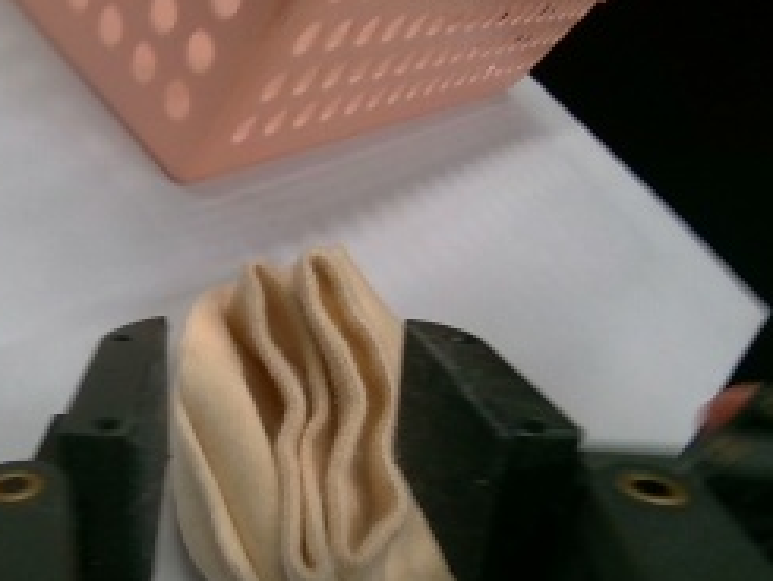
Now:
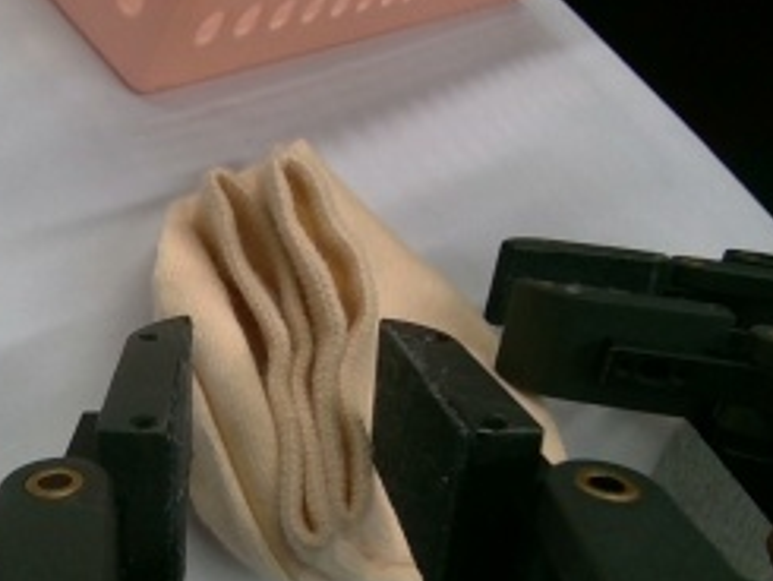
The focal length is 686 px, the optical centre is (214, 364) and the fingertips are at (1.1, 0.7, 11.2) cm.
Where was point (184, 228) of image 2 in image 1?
[215, 312]
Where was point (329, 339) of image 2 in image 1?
[351, 407]
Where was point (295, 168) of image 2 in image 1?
[321, 262]
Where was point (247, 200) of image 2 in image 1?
[279, 287]
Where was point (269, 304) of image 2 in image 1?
[290, 375]
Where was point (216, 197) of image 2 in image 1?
[251, 283]
